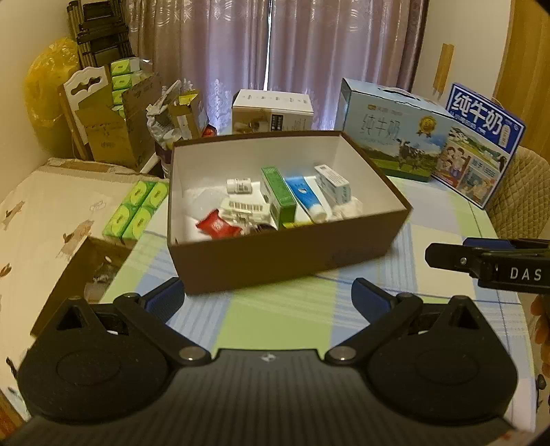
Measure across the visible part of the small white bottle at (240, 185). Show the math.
Actual size ≈ 5.0 cm
Edges: (226, 186), (251, 185)
Apparent size = √((251 - 226)² + (186 - 185)²) = 25 px
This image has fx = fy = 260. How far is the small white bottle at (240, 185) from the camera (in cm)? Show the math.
Depth = focal length × actual size / apparent size = 260 × 5.0 / 25 = 52.0 cm
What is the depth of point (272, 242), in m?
0.304
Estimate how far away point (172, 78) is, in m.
1.474
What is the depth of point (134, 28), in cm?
125.4
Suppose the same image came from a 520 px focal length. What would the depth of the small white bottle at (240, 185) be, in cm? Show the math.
Depth = focal length × actual size / apparent size = 520 × 5.0 / 25 = 104.0 cm
